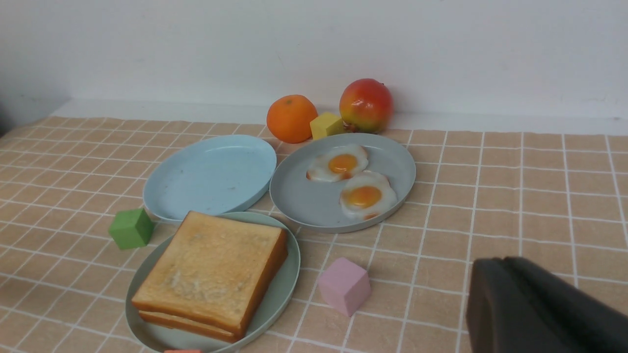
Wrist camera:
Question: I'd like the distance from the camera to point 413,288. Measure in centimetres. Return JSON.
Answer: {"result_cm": 42.7}

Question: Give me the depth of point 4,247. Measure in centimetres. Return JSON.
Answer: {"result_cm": 61.1}

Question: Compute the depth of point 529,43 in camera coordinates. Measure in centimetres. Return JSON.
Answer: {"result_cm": 54.4}

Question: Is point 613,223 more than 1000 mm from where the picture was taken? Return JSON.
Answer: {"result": false}

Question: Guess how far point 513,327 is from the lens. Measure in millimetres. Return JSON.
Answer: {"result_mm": 86}

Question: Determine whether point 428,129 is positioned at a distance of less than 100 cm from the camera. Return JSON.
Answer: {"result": true}

